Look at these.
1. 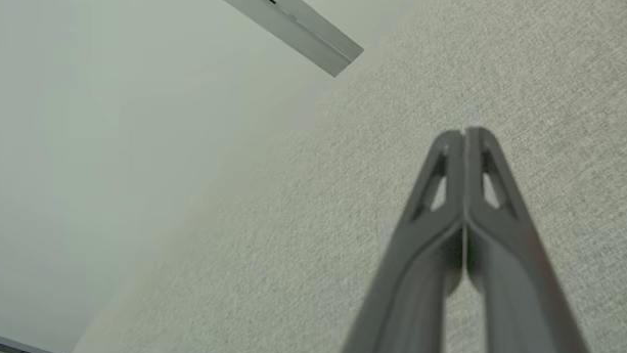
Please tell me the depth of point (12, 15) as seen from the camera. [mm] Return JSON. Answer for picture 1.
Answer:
{"estimate_mm": 811}
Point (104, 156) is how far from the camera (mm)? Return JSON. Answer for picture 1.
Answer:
{"estimate_mm": 986}
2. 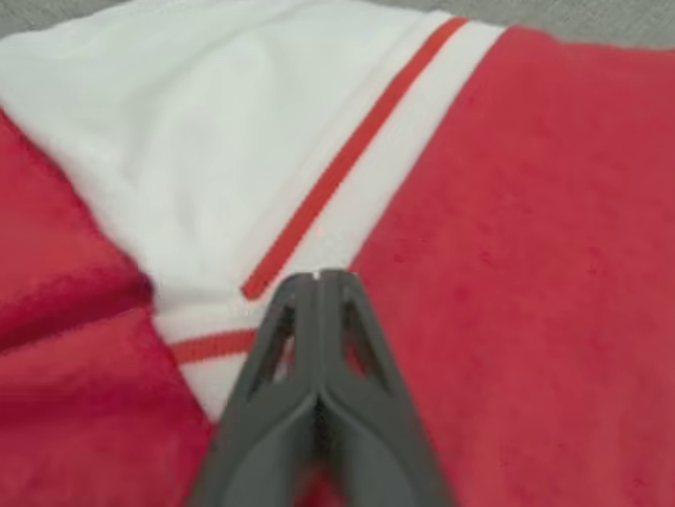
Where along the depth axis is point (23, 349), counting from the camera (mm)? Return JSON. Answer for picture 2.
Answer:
{"estimate_mm": 91}
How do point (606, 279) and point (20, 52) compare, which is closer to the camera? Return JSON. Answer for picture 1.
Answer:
{"estimate": "point (606, 279)"}
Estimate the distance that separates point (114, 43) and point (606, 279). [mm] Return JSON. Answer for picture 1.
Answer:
{"estimate_mm": 820}
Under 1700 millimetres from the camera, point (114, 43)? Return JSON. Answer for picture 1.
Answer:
{"estimate": true}
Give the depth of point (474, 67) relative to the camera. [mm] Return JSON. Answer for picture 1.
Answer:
{"estimate_mm": 273}
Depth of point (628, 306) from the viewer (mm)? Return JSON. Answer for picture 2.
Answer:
{"estimate_mm": 103}
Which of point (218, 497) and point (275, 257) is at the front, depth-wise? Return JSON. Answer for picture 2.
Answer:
{"estimate": "point (218, 497)"}
